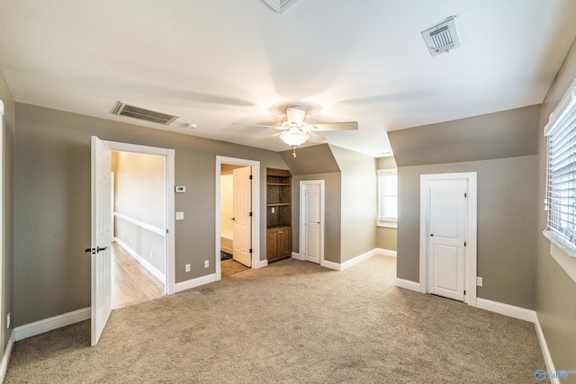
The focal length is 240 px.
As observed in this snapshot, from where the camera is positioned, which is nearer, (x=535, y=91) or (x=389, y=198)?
(x=535, y=91)

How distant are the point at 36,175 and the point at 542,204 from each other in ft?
17.8

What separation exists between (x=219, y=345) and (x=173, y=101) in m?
2.54

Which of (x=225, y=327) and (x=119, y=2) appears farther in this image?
(x=225, y=327)

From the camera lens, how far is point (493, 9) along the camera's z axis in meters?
1.25

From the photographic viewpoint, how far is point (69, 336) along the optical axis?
8.48ft

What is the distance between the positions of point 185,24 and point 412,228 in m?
3.98

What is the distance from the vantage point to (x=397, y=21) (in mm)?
1324

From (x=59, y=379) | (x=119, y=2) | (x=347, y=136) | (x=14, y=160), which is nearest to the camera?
(x=119, y=2)

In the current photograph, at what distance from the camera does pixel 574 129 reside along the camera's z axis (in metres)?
1.45

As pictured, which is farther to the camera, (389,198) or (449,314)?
(389,198)

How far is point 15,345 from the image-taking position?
2422 mm

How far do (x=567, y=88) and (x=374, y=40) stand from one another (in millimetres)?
1389

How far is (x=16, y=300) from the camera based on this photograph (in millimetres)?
2520

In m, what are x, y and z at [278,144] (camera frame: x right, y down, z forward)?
(-0.18, -0.89, 4.48)

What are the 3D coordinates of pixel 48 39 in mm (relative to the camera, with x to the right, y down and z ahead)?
(-1479, -943, 1482)

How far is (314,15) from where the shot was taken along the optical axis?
130cm

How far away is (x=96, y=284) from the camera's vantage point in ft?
8.18

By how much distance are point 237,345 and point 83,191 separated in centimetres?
255

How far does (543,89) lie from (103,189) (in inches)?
177

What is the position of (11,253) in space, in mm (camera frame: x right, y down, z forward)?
(-2777, 614, 2412)

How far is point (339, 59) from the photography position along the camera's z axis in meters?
1.70

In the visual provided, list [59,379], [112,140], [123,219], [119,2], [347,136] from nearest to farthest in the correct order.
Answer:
[119,2], [59,379], [112,140], [347,136], [123,219]
